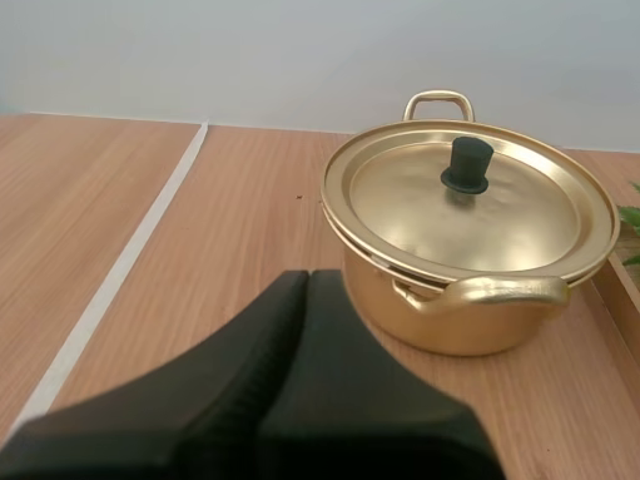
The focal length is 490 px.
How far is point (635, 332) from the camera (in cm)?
28.3
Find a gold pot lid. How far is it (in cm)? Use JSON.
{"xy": [540, 217], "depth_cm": 26.9}
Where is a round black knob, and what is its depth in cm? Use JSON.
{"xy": [465, 176], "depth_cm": 27.5}
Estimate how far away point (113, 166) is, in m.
0.42
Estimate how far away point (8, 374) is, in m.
0.24
